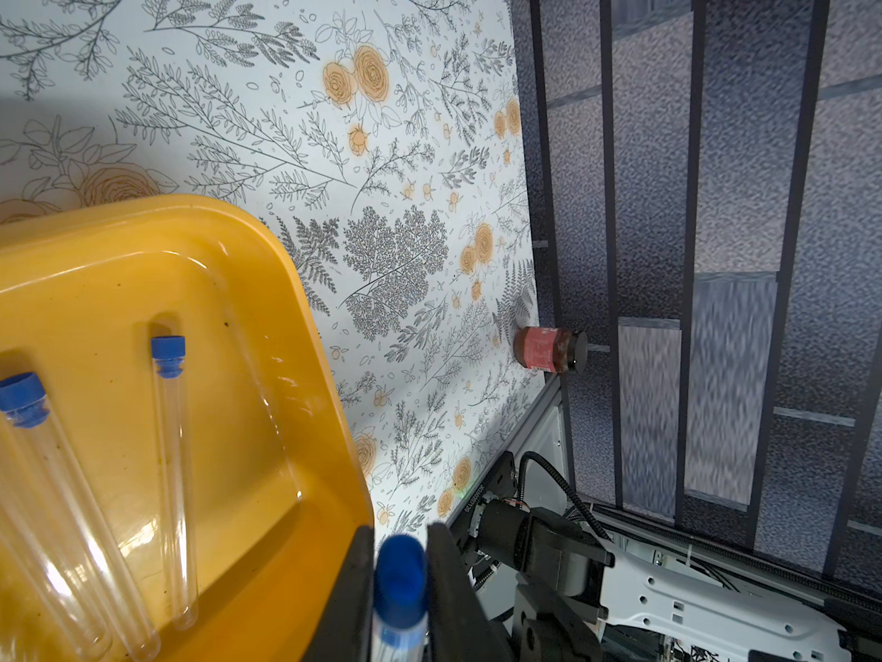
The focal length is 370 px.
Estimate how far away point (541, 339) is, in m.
0.50
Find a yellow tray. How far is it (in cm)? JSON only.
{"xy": [50, 295], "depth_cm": 17.1}
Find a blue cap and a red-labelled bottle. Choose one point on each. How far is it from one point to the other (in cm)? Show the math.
Blue cap: at (399, 601), depth ~ 7.9 cm
Red-labelled bottle: at (553, 350), depth ~ 48.7 cm
Difference in the image plane ~ 20.8 cm
Depth difference = 48.7 - 7.9 = 40.8 cm
Straight-line distance = sqrt(difference in the image plane**2 + depth difference**2) = sqrt(20.8**2 + 40.8**2) = 45.8 cm
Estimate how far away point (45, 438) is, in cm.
17.1
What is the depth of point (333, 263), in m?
0.29
